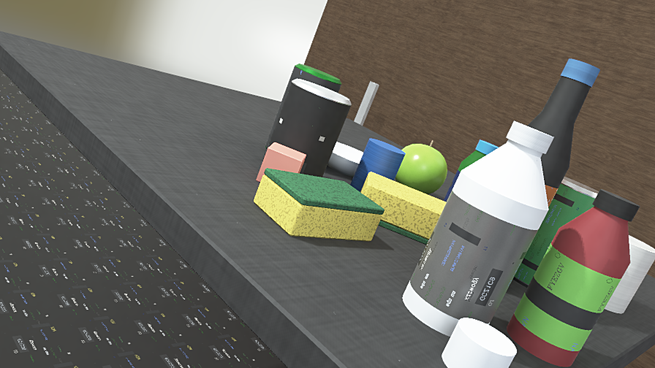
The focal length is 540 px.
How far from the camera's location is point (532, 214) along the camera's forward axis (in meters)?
0.38

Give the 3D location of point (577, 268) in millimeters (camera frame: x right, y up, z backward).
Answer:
(188, -63, -408)

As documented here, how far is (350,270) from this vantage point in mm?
446

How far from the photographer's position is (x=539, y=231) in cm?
58.1

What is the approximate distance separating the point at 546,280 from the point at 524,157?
0.352ft

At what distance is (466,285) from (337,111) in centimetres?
28.1

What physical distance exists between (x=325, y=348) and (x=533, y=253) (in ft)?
1.13

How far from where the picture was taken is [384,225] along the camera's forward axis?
597mm

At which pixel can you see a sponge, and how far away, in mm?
(317, 207), 470 mm

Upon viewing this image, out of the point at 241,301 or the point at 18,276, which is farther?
the point at 18,276

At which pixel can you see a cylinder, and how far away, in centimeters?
[477, 347], 34.0 centimeters

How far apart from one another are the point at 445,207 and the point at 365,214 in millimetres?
113

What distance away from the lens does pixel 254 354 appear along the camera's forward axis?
6.385ft

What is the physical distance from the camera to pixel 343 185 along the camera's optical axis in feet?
1.81

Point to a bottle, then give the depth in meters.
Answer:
(482, 234), 0.381 meters

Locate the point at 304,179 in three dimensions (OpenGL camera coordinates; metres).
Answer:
(-0.022, 0.005, -0.517)

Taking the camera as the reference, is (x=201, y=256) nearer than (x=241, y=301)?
No

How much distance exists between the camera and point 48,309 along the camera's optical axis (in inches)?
68.97

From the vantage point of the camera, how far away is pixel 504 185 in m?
0.38

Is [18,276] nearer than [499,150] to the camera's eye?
No
